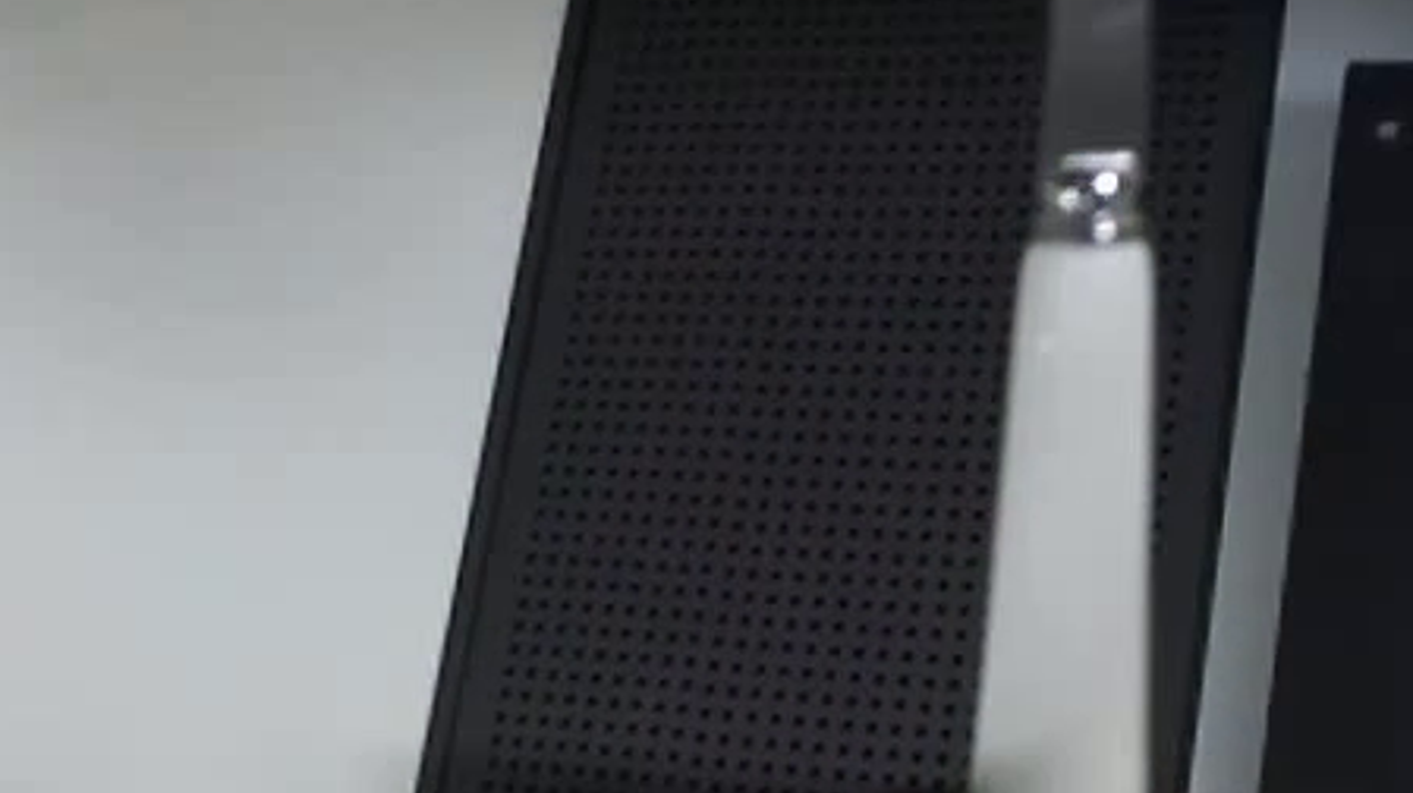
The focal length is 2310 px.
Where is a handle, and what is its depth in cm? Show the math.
Location: (1065, 753)
Edges: (985, 651), (1145, 653)
Size in pixels = √((1145 - 985)² + (653 - 651)²) = 160 px
Physical size ≈ 1.1 cm
Distance from the camera = focal length · physical size / size in pixels = 2310 · 1.1 / 160 = 15.9 cm
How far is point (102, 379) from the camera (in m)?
1.141
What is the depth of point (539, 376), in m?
1.029
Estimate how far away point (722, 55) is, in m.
1.025
